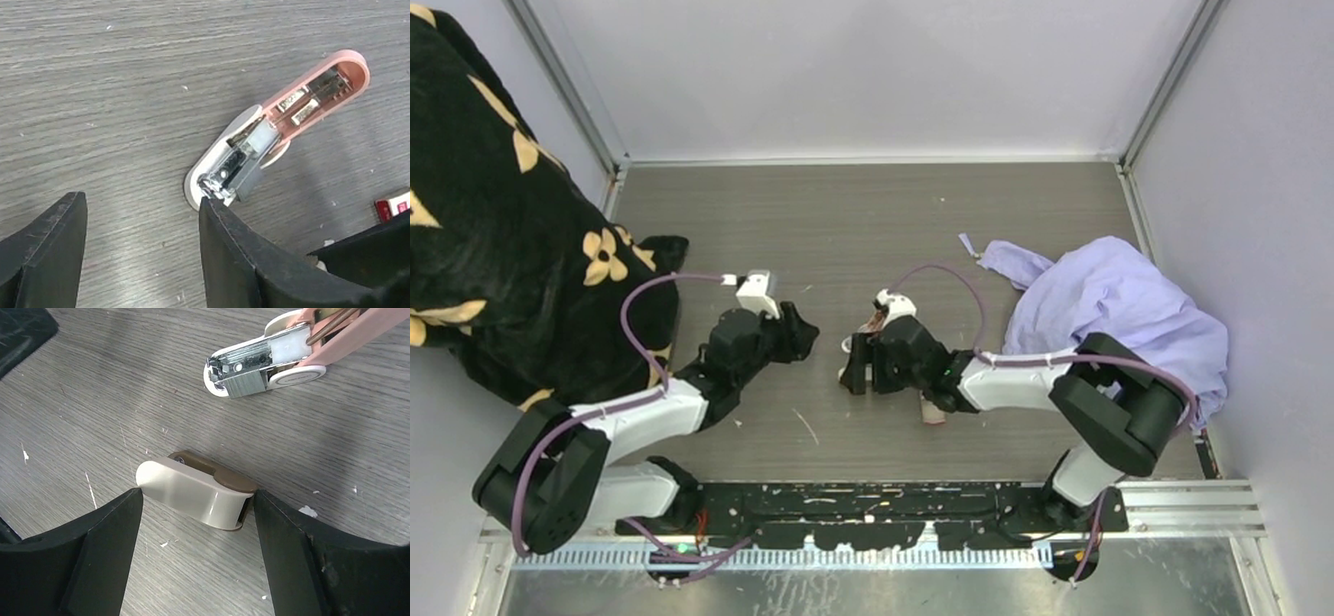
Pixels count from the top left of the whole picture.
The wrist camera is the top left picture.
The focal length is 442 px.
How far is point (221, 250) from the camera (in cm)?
10.3
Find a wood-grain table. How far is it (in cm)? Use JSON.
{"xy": [12, 51], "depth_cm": 21.6}
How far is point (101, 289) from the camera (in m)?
0.21
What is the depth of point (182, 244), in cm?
23.1
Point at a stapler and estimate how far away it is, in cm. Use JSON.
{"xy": [277, 130], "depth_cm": 24.4}
